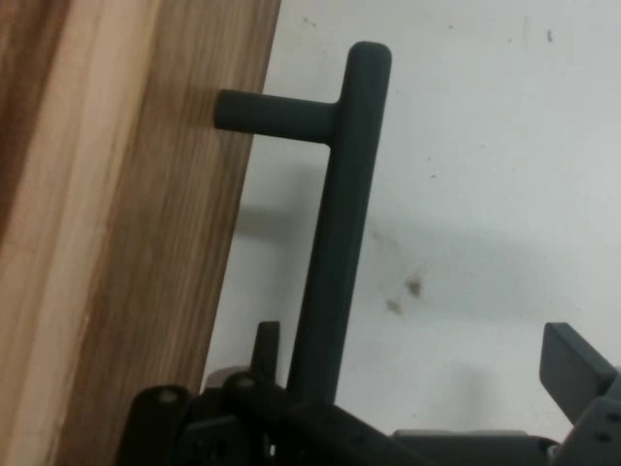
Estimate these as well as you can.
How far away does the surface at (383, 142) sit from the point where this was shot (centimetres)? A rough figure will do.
26 centimetres
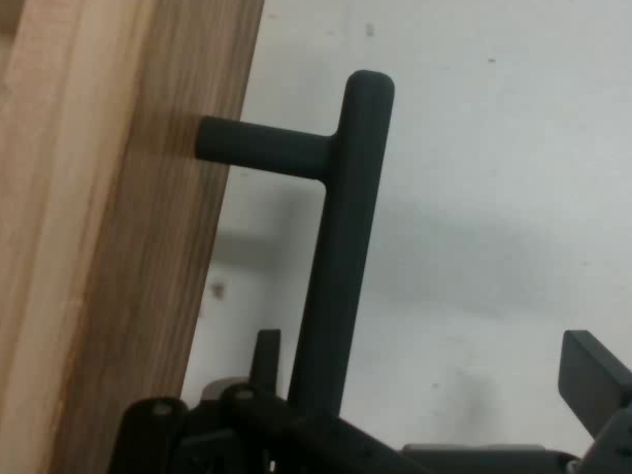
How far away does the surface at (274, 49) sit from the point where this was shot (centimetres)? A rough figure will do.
27 centimetres
